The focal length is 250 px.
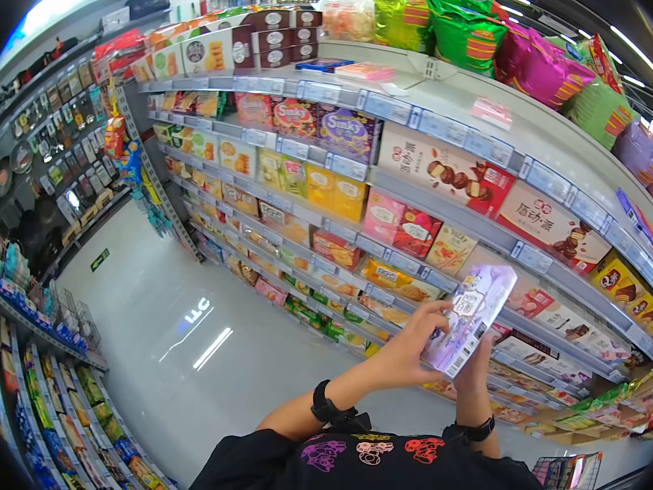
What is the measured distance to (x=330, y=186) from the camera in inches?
25.51

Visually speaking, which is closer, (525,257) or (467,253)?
(525,257)

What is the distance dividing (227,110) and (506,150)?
0.843 metres

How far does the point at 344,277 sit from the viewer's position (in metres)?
0.836

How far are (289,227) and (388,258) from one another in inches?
14.78

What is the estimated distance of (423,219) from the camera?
49.8 cm

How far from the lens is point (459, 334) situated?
0.271 m

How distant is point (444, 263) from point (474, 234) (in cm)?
12.5

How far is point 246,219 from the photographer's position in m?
1.000

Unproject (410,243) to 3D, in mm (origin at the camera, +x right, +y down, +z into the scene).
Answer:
(197, -3, 570)

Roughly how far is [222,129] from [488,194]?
72.7cm

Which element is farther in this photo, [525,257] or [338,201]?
[338,201]

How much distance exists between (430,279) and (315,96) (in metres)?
0.496

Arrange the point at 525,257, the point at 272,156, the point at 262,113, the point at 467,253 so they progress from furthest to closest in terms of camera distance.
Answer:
the point at 272,156, the point at 262,113, the point at 467,253, the point at 525,257

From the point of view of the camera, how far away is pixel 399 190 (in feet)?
1.622

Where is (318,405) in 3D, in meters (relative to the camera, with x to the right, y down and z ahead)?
(-0.013, 0.227, 0.306)

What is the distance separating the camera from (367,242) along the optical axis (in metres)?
0.644

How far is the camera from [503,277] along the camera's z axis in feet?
0.872

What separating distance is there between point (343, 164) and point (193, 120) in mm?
622

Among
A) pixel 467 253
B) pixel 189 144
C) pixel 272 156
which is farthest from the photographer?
pixel 189 144

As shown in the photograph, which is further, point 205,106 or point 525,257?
point 205,106

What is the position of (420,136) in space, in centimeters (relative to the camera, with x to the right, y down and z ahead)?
(16.1, -18.8, 38.5)

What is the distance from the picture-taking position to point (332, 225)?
2.254ft
